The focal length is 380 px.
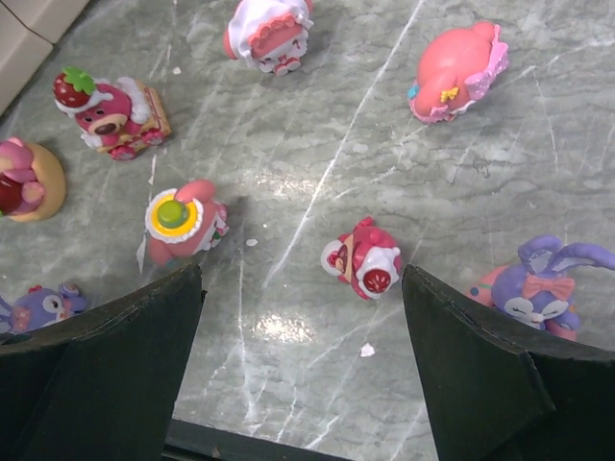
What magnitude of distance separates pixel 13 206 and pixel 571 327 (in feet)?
1.179

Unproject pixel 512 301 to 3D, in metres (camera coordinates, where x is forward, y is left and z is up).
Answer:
(0.190, -0.100, -0.037)

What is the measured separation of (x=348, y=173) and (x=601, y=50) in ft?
0.558

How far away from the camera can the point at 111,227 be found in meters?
0.287

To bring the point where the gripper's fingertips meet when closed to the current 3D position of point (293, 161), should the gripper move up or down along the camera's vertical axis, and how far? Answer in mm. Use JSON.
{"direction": "up", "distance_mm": 65}

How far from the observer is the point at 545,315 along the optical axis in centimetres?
19.0

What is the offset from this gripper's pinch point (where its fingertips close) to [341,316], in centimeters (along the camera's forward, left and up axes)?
(10.2, -2.3, -4.0)

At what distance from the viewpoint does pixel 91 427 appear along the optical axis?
0.078 metres

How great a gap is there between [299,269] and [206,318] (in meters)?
0.077

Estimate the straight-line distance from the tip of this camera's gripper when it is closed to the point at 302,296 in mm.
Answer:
111

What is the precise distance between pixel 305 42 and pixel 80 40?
0.191m

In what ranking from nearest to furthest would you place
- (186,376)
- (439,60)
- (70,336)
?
1. (70,336)
2. (439,60)
3. (186,376)

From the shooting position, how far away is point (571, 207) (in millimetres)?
227

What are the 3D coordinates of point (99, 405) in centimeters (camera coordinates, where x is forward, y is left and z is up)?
(8.0, 4.6, -3.8)

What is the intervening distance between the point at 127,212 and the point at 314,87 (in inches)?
6.61

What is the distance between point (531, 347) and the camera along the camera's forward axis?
0.071 meters

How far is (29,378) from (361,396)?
0.218 metres

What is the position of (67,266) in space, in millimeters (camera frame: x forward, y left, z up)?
(294, 194, -30)

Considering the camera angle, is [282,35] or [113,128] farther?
[113,128]

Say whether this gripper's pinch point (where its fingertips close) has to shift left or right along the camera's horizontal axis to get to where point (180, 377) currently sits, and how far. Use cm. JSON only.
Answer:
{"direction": "left", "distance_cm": 4.0}

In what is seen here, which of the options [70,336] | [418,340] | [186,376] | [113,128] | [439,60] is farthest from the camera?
[186,376]

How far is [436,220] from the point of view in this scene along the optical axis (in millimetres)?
242

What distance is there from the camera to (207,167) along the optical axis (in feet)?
0.900

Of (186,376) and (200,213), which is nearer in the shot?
(200,213)

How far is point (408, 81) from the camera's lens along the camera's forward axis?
0.249 m

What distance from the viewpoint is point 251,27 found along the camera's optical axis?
21.2 cm
